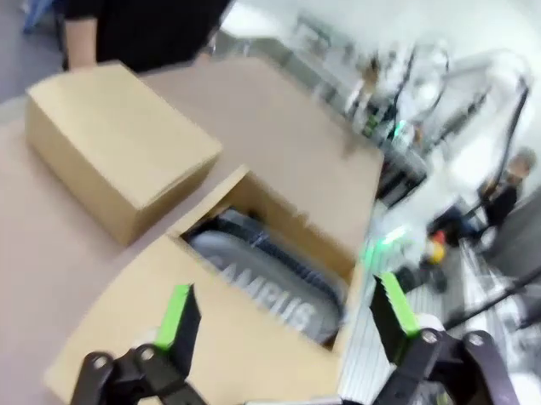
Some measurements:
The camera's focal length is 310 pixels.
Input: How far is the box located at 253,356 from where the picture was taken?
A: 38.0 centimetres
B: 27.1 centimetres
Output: B
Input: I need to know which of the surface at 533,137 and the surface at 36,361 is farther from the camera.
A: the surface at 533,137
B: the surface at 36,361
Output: A
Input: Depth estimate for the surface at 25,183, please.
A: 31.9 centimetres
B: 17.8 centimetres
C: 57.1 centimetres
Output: A
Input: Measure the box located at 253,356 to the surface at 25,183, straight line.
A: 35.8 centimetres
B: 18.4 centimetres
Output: A
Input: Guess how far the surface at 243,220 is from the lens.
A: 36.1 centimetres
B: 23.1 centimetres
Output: A
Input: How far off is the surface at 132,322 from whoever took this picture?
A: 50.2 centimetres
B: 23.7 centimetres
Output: B
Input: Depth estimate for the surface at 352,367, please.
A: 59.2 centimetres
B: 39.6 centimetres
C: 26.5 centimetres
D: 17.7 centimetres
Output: A
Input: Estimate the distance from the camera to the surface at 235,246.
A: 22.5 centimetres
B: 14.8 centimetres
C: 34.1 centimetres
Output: C
